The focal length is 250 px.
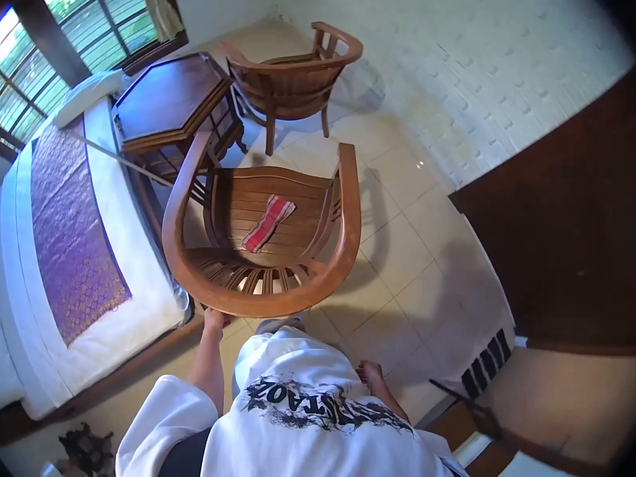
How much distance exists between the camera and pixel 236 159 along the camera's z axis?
135.7cm

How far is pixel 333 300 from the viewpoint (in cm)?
133.7

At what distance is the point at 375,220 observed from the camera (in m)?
1.444

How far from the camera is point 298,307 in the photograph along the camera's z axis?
0.575m

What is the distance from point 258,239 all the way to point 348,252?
44.0cm

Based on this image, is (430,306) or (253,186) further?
(430,306)

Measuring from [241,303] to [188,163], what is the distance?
0.488 m

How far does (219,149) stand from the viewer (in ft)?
3.482

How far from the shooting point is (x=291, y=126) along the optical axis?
1.506 meters

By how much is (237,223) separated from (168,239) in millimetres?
405

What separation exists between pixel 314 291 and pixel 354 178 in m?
0.383

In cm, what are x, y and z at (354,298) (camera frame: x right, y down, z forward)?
(20.8, 34.3, 135.4)

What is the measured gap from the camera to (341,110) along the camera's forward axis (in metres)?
1.521

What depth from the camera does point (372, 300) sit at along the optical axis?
136.8 cm

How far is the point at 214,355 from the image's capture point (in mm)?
459

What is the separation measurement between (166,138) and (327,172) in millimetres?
986

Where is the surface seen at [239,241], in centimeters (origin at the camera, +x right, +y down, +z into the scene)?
(-32.1, 1.2, 96.9)

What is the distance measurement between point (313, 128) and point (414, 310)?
1355 mm

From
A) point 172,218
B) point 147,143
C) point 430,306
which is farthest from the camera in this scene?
point 430,306

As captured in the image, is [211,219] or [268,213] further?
[268,213]

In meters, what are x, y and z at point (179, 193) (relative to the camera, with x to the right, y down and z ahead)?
(-0.413, -0.138, 0.639)

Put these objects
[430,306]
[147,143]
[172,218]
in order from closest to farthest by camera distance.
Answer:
1. [172,218]
2. [147,143]
3. [430,306]
